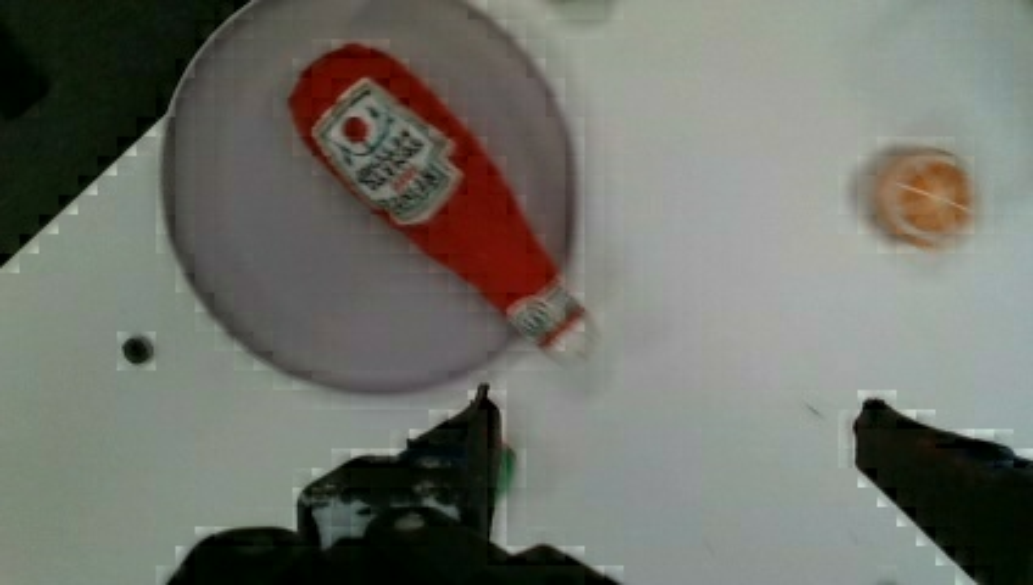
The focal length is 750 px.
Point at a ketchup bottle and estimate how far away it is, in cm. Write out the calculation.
Location: (434, 193)
Edges: (313, 64), (586, 338)
Span in the image = √((586 - 313)² + (338 - 64)²) = 387 px
Physical span ≈ 21.4 cm
Depth = focal length · physical span / span in the image = 750 · 21.4 / 387 = 41.5 cm
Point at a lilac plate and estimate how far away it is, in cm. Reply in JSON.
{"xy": [244, 293], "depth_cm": 42.9}
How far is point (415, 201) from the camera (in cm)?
40.6
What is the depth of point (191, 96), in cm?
41.6
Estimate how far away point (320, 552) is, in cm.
10.2
